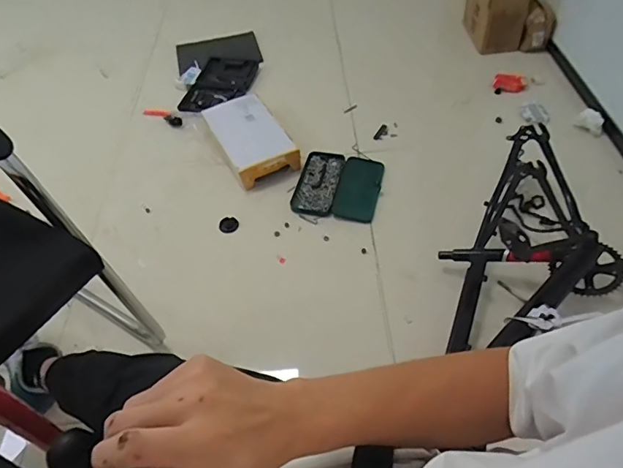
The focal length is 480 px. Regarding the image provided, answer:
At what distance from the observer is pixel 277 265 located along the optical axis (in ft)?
4.194

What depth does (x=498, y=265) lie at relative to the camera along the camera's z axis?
115.2cm

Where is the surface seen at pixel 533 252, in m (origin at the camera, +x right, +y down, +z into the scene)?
(0.488, 0.041, 1.038)

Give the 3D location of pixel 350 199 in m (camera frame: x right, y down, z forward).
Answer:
(0.115, -0.099, 1.384)

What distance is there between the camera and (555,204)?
49.35 inches

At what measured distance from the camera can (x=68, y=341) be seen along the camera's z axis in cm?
117.2

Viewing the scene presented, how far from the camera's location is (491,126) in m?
1.560

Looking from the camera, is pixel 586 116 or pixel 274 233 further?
pixel 586 116

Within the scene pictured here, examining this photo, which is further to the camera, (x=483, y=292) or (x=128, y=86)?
(x=128, y=86)

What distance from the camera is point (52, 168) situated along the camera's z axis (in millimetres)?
1590

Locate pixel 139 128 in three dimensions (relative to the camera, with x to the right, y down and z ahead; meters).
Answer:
(-0.611, -0.376, 1.701)

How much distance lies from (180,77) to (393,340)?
4.284 feet

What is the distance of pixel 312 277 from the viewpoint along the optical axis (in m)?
1.259

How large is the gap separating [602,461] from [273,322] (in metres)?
1.042

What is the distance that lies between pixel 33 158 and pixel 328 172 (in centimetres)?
99.6

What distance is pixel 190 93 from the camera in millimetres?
1773

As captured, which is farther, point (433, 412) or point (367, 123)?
point (367, 123)

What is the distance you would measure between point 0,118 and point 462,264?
1.668 m

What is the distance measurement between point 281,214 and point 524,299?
0.679 meters

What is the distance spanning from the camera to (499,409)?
0.375 metres

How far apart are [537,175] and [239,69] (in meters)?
1.129

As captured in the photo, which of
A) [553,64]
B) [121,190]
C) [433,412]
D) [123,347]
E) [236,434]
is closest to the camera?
[236,434]

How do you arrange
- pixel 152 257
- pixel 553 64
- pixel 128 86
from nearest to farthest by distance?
1. pixel 152 257
2. pixel 553 64
3. pixel 128 86
